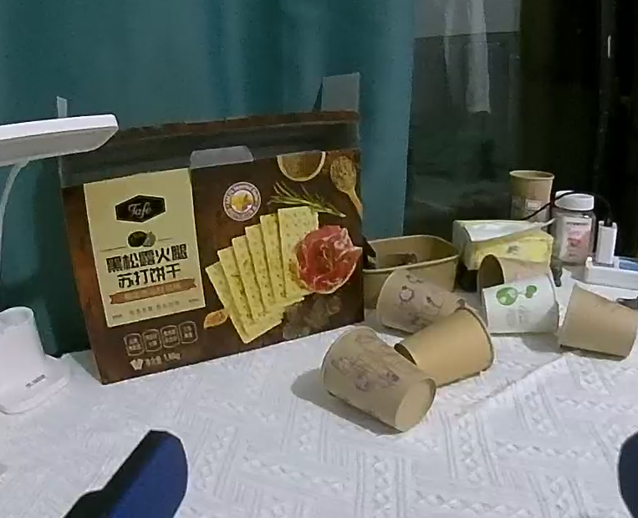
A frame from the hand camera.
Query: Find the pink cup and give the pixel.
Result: pink cup not found
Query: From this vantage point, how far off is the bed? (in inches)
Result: not found
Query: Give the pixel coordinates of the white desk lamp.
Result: 8,354
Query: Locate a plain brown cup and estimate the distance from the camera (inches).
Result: 446,347, 18.3 inches
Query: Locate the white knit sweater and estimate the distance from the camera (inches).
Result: not in this picture
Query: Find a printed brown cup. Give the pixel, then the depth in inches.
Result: 378,389, 16.4 inches
